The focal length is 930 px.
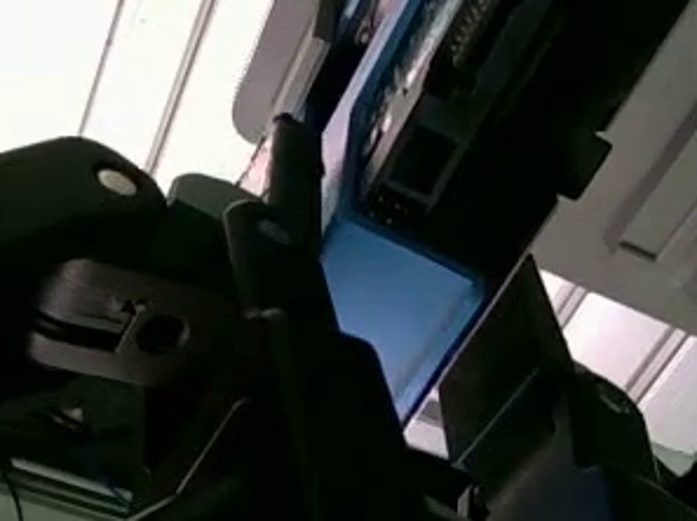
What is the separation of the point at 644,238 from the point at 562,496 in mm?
184

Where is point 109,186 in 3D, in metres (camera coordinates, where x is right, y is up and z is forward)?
(-0.028, 0.009, 0.109)

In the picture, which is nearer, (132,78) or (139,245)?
(139,245)

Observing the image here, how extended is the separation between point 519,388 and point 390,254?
0.085 ft

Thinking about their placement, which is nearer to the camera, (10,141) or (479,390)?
(479,390)

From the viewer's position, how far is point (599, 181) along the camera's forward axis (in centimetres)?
27.6

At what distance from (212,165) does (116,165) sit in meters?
0.17

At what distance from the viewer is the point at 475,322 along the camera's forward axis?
0.416 ft

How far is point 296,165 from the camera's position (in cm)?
13.6

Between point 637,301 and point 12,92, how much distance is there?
7.94 inches

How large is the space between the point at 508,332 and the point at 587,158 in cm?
3.1

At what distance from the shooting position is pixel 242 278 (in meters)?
0.11

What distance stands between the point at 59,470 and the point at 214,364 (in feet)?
3.72

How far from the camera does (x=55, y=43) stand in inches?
10.45

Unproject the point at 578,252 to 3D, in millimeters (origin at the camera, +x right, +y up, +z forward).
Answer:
(70, 2, 287)

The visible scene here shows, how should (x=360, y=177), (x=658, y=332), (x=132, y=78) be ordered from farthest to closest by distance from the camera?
(x=658, y=332) → (x=132, y=78) → (x=360, y=177)

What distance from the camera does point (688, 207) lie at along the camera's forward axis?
0.889ft

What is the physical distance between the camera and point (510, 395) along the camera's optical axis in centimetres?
12.8

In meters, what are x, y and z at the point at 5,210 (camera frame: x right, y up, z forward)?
(-0.036, 0.005, 0.096)

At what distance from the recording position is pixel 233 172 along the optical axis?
0.934ft

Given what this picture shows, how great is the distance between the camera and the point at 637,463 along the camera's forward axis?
11.3 centimetres

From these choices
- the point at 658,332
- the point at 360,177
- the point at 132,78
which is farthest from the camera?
the point at 658,332

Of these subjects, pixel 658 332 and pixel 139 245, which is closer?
pixel 139 245
